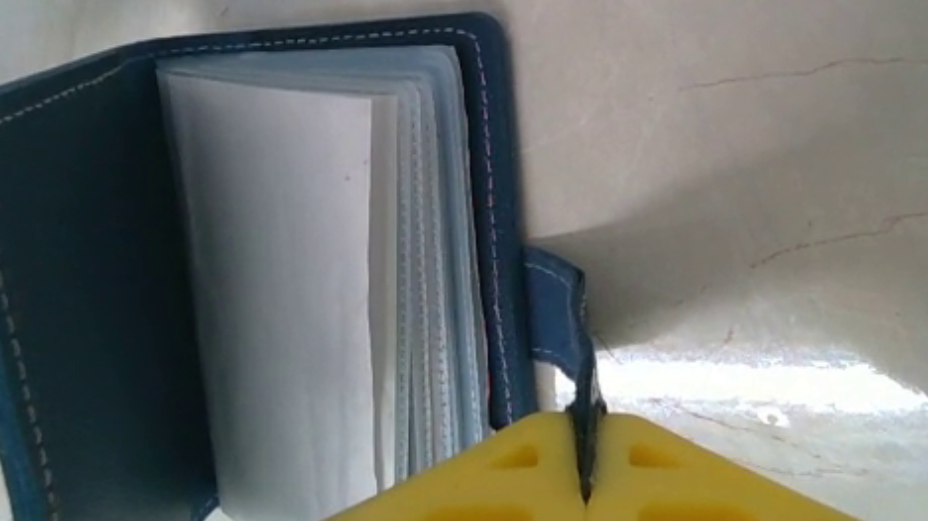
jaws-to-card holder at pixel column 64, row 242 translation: Left: 8.0 centimeters, then up: 1.0 centimeters, then forward: 3.3 centimeters
